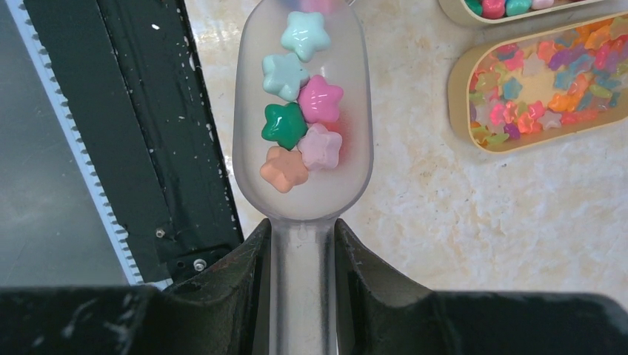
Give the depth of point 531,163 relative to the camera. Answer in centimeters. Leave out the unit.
36.6
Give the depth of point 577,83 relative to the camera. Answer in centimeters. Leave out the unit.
32.4
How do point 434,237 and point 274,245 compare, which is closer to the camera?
point 274,245
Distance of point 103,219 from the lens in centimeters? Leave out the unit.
32.2
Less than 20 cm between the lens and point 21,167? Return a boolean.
False
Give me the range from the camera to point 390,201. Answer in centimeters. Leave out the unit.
36.1
